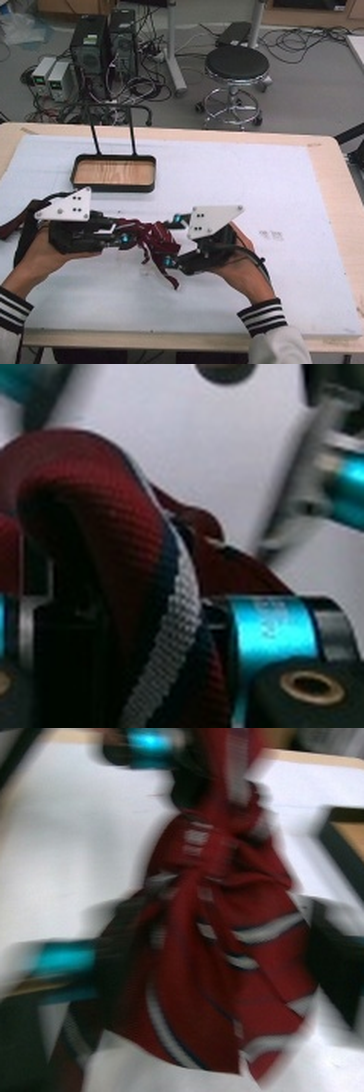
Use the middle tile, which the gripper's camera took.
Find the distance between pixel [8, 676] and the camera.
70 millimetres

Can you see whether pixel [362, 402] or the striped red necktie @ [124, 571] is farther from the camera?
pixel [362, 402]

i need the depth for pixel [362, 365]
161 millimetres

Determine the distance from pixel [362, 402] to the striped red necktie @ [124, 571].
96 millimetres

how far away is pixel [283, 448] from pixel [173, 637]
319 millimetres

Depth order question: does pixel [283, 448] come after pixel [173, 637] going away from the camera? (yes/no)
yes

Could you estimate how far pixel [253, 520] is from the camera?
342 millimetres

